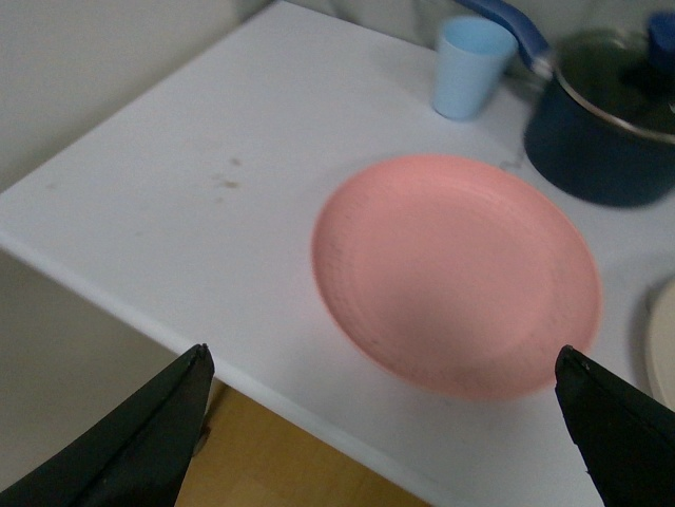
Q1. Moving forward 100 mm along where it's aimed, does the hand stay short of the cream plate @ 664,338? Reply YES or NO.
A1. YES

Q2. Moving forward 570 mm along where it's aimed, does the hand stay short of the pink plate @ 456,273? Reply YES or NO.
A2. NO

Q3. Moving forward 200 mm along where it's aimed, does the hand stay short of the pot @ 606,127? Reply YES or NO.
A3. YES

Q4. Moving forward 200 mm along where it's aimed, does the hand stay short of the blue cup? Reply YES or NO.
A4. YES

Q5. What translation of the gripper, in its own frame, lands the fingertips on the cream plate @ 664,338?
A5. 253 mm to the right, 151 mm down and 179 mm forward

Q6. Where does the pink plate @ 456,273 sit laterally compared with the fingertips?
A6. 94 mm to the right

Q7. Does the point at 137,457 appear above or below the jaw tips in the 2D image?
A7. below

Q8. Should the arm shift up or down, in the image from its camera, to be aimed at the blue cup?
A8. up

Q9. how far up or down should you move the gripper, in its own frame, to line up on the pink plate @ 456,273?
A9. 123 mm down

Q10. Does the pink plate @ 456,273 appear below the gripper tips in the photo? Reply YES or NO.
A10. NO

